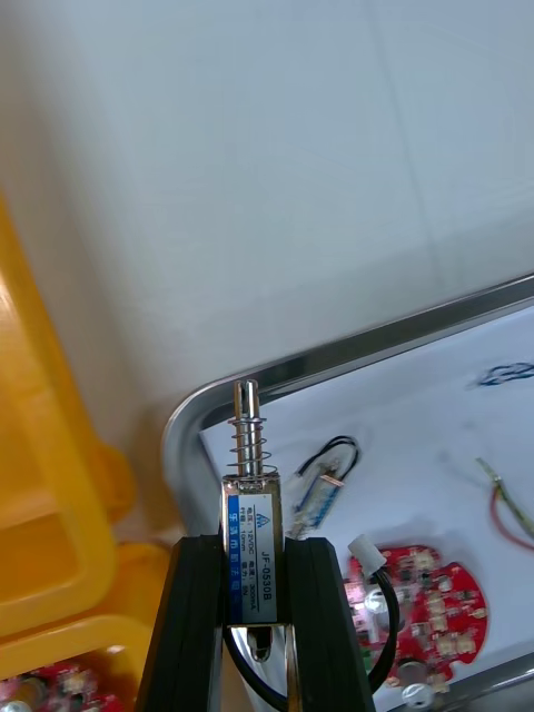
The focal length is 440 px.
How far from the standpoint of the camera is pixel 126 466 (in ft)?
0.784

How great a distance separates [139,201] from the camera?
223 millimetres

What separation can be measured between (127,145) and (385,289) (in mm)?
153

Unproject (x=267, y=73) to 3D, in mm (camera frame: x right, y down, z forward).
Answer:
(6, -137, 219)

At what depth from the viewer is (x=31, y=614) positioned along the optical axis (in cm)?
17.8

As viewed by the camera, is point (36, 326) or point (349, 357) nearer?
point (36, 326)

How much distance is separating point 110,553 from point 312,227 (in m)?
0.179

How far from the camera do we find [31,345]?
16.3 cm

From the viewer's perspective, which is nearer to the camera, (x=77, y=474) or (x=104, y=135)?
(x=77, y=474)

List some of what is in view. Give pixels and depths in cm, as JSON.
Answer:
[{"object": "metal tray", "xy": [335, 363], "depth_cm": 20.9}]

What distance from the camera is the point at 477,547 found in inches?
10.14

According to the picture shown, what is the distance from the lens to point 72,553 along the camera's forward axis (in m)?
0.176

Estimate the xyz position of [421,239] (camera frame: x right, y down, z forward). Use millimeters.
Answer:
(88, -57, 234)

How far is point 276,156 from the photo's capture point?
0.736ft

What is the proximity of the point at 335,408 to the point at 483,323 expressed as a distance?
0.310 ft

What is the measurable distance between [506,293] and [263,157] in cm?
13.8

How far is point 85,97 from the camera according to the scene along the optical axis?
21.6 centimetres

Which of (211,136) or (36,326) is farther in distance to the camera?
(211,136)
